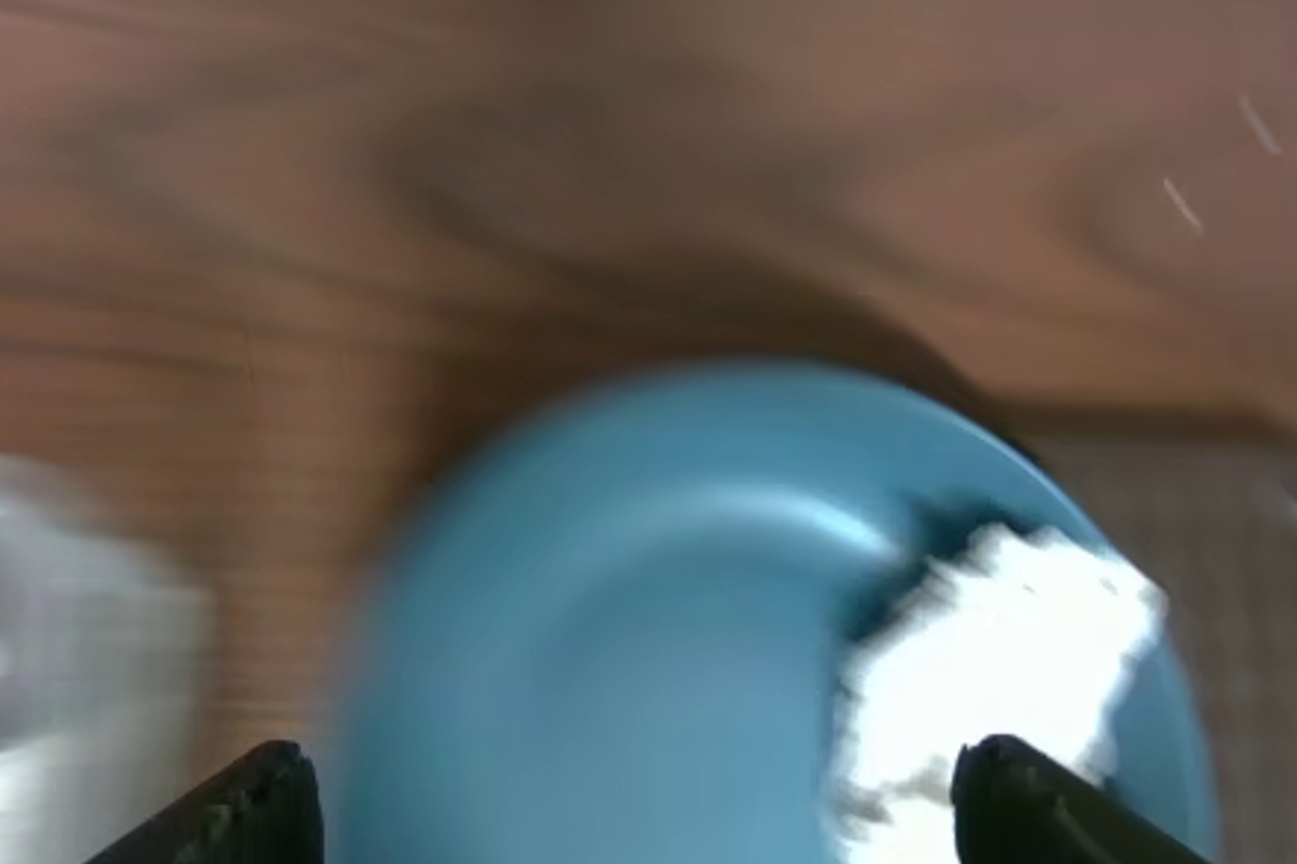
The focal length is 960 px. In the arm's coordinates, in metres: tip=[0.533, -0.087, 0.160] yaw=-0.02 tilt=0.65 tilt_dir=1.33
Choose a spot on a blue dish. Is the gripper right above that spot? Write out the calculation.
Blue dish: pixel (644, 570)
Spot straight below the gripper: (525, 687)
Gap right in the picture ≈ 0.030 m
Gap up in the picture ≈ 0.030 m
Picture right, in the arm's axes = (cos(yaw), sin(yaw)) = (cos(-0.02), sin(-0.02)) = (1.000, -0.020)
Picture up, in the arm's axes = (-sin(yaw), cos(yaw)) = (0.020, 1.000)
Move = gap right · picture right + gap up · picture up = 0.030 · (1.000, -0.020) + 0.030 · (0.020, 1.000) = (0.031, 0.029) m
New position = tip + move = (0.533, -0.087) + (0.031, 0.029) = (0.564, -0.058) m
Length of the move = √(0.031² + 0.029²) = 0.042 m
Lined up (within 0.02 m)? 0.042 ≥ 0.02, so no
